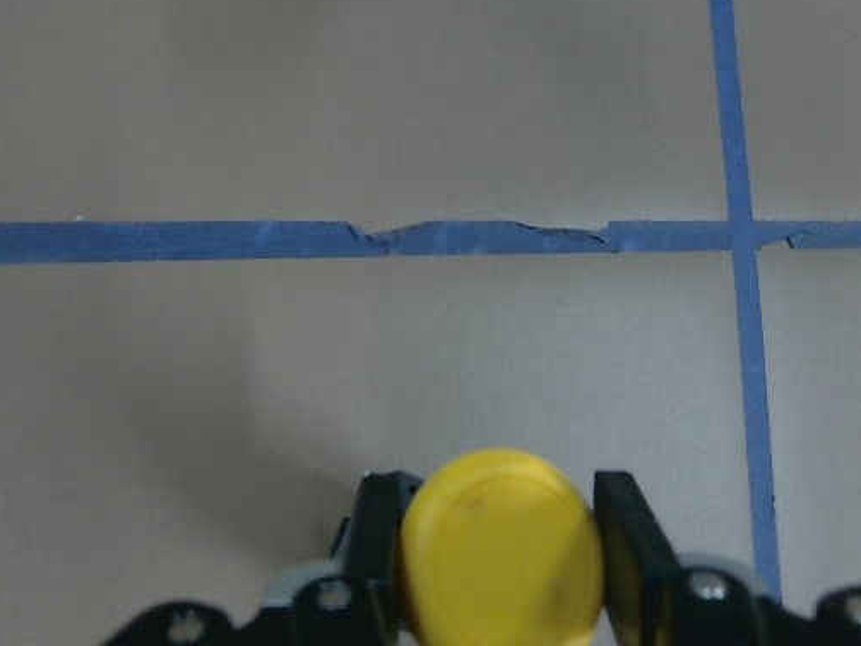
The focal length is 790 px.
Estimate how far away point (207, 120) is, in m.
0.21
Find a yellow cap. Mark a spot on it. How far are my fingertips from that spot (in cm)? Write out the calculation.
Where the fingertips would meet: pixel (496, 527), depth ≈ 16.0 cm
Yellow cap: pixel (504, 569), depth ≈ 13.3 cm
Ahead = object depth - fingertip depth = 13.3 - 16.0 = -2.7 cm
Right of the fingertips ≈ -0.1 cm
Down from the fingertips ≈ -0.3 cm
Total distance = sqrt(ahead^2 + right^2 + down^2) = sqrt((-2.7)^2 + (-0.1)^2 + (-0.3)^2) = 2.7 cm
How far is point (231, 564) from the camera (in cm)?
19.9
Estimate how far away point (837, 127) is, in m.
0.28
